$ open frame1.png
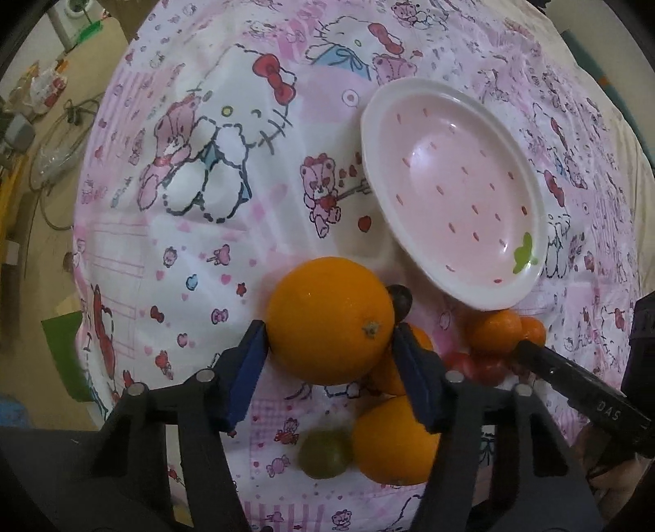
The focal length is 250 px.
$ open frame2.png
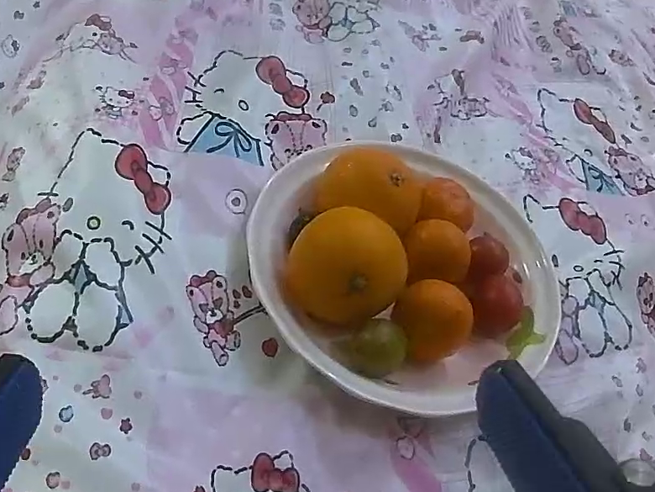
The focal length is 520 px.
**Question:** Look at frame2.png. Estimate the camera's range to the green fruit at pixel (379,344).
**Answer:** 246 mm

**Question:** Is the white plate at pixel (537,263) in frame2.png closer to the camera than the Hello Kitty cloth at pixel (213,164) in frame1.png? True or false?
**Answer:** false

